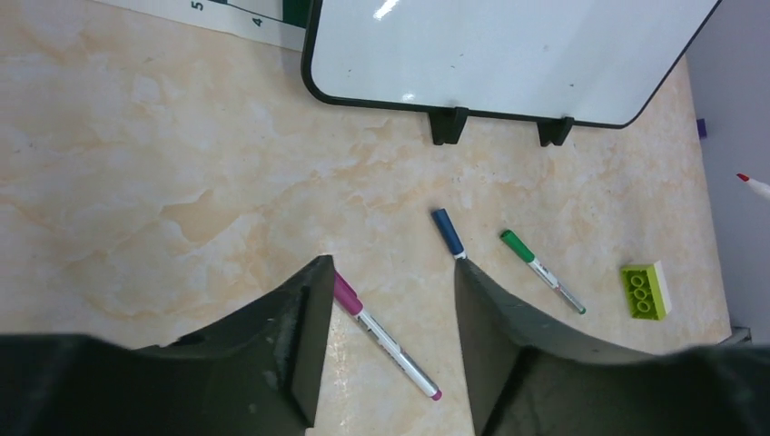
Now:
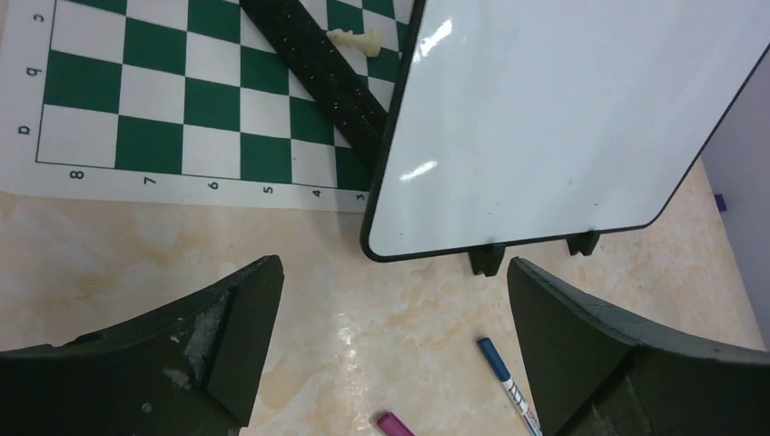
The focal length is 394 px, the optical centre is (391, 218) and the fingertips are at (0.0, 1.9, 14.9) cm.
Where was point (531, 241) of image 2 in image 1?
[498, 115]
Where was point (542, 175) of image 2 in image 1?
[514, 29]
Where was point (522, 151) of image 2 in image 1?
out of view
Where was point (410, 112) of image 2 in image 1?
out of view
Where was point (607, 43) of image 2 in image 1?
out of view
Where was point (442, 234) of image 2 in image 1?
[397, 83]
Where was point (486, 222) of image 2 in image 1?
[447, 78]
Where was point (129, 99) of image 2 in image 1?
out of view
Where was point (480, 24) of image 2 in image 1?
out of view
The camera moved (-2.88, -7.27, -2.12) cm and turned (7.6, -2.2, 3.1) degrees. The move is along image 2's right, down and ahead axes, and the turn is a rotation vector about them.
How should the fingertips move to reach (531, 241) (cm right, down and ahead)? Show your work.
Same point in image 1: (498, 115)
Lens distortion: small
With the camera's turn undone = (498, 115) rotated by (-7.6, 2.2, -3.1) degrees = (507, 163)
Disparity in y = 163 − 241 = -78 px
Pixels from centre = 163 − 218 = -55 px
Depth = (focal length × move down − pixels from centre × move ahead) ÷ disparity = (394 × (-7.27) − (-55) × (-2.12)) ÷ (-78) = (-2864.38 − 116.6) ÷ (-78) = -2980.98 ÷ (-78) = 38.2 cm
Right of the camera = (x − centre x) × depth ÷ focal length = (531 − 391) × 38.2 ÷ 394 = 13.6 cm
Down from the camera = (y − centre y) × depth ÷ focal length = (241 − 218) × 38.2 ÷ 394 = 2.2 cm
Offset = (right, down, depth) − fingertips = (13.6, 2.2, 38.2) − (0.0, 1.9, 14.9) = (13.6, 0.3, 23.3) cm
Between the fingers? no
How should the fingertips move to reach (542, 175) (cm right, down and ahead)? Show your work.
Same point in image 1: (514, 29)
Lens distortion: small
With the camera's turn undone = (514, 29) rotated by (-7.6, 2.2, -3.1) degrees = (515, 82)
Disparity in y = 82 − 175 = -93 px
Pixels from centre = 82 − 218 = -136 px
Depth = (focal length × move down − pixels from centre × move ahead) ÷ disparity = (394 × (-7.27) − (-136) × (-2.12)) ÷ (-93) = (-2864.38 − 288.32) ÷ (-93) = -3152.7 ÷ (-93) = 33.9 cm
Right of the camera = (x − centre x) × depth ÷ focal length = (542 − 391) × 33.9 ÷ 394 = 13.0 cm
Down from the camera = (y − centre y) × depth ÷ focal length = (175 − 218) × 33.9 ÷ 394 = -3.7 cm
Offset = (right, down, depth) − fingertips = (13.0, -3.7, 33.9) − (0.0, 1.9, 14.9) = (13.0, -5.6, 19.0) cm
Between the fingers? no
